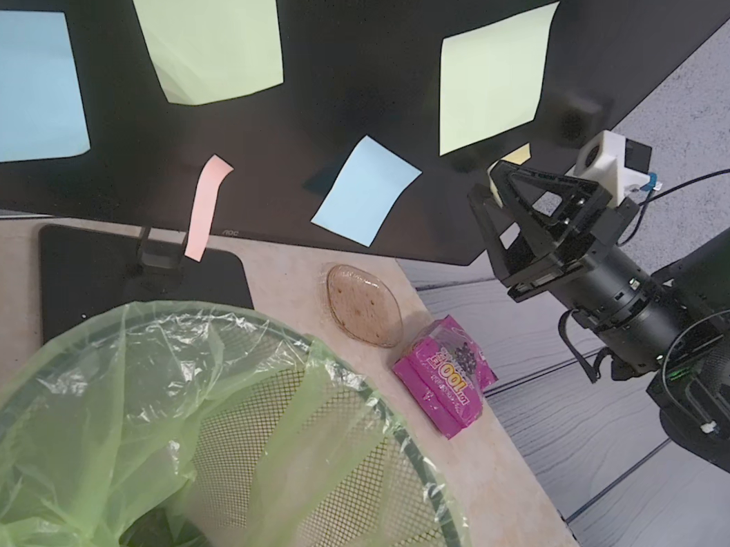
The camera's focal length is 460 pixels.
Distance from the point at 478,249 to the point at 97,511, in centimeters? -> 48.2
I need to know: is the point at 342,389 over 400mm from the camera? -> no
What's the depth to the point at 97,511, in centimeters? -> 18.6
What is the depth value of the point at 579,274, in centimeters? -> 39.6
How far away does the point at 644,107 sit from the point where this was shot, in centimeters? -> 73.0
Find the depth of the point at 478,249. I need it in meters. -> 0.581
